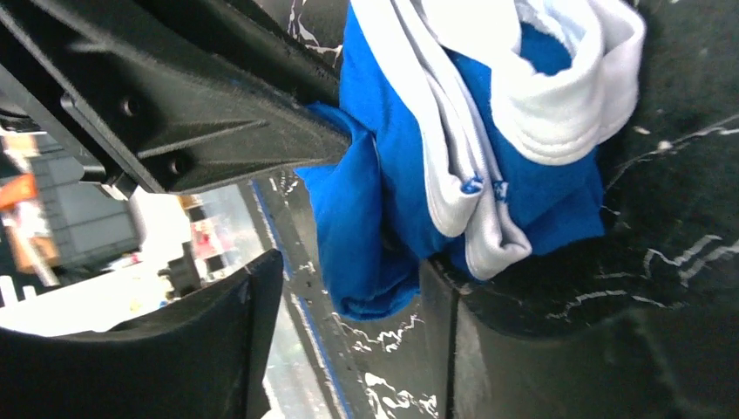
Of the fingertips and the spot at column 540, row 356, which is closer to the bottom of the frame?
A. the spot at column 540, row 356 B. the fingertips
A
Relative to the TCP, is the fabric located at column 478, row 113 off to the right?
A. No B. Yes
B
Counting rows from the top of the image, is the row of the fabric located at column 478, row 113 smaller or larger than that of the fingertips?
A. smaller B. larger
A
